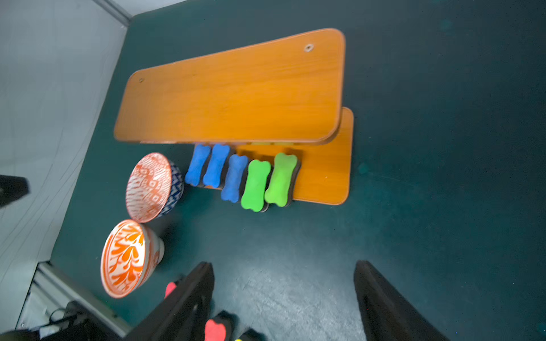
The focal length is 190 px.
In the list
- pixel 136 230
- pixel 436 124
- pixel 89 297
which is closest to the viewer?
pixel 436 124

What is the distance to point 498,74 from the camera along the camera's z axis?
0.770ft

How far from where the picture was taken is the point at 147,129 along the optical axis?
23.1cm

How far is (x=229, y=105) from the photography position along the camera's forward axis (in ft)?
0.63

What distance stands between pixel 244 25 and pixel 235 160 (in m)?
0.31

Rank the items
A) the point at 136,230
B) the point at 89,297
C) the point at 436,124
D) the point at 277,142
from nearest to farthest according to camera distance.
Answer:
the point at 277,142, the point at 436,124, the point at 136,230, the point at 89,297

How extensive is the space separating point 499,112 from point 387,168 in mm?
134

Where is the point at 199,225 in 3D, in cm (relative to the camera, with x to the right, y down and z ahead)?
(-14.0, 10.0, 35.2)

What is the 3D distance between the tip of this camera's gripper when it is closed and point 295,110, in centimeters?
11.8

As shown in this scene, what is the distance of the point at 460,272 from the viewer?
0.684ft

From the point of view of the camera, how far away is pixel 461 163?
9.03 inches

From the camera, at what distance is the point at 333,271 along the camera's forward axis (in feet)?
0.83

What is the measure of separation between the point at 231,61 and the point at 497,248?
33.7cm

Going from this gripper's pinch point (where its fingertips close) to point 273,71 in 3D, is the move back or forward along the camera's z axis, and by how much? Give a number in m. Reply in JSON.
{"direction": "forward", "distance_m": 0.085}

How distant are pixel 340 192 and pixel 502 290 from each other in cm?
17.9

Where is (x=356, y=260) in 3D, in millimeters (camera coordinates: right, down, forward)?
(104, 112, 248)

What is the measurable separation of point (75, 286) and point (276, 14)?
73.0cm

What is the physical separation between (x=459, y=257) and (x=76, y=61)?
913 millimetres

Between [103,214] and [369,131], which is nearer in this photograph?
[369,131]

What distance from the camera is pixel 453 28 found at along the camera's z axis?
26.5 centimetres

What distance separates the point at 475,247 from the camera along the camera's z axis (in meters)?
0.21

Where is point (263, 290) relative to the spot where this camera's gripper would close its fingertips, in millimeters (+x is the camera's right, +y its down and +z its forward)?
(-23, 119, 189)

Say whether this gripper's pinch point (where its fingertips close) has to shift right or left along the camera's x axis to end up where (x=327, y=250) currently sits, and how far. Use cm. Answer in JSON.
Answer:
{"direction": "right", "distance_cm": 6.7}

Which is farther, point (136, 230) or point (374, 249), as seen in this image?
point (136, 230)

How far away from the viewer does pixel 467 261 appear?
0.683ft

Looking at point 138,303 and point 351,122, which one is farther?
point 138,303

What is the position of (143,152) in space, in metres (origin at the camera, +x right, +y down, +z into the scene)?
(-0.321, -0.035, 0.464)
